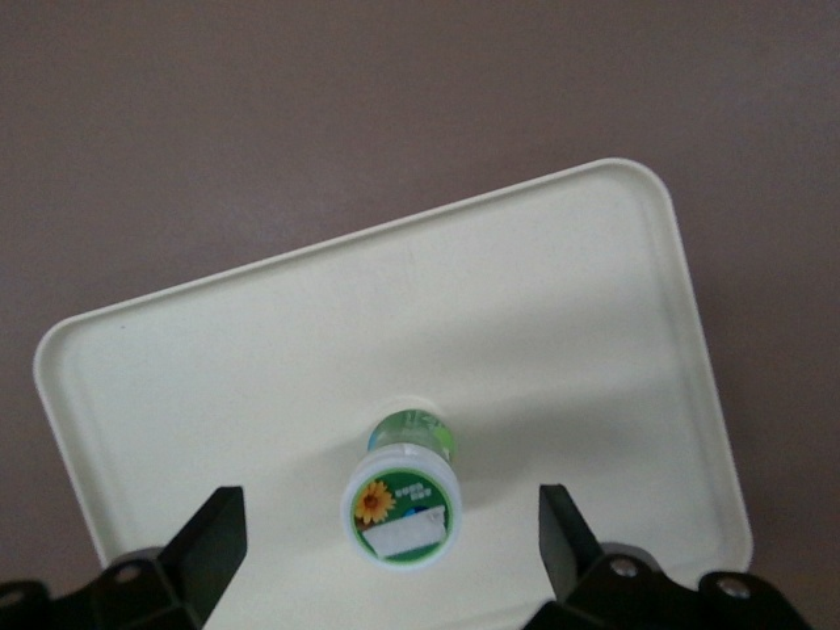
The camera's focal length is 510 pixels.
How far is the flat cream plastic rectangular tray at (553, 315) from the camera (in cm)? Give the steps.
Physical size ≈ 38.3 cm
Opposite edges: (91, 532), (708, 355)
Size in pixels = √((708 − 91)² + (532 − 355)²) = 642 px
Depth = focal length × physical size / size in pixels = 510 × 38.3 / 642 = 30.4 cm
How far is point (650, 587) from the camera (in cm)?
9.0
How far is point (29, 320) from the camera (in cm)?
30.7
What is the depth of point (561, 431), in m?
0.30
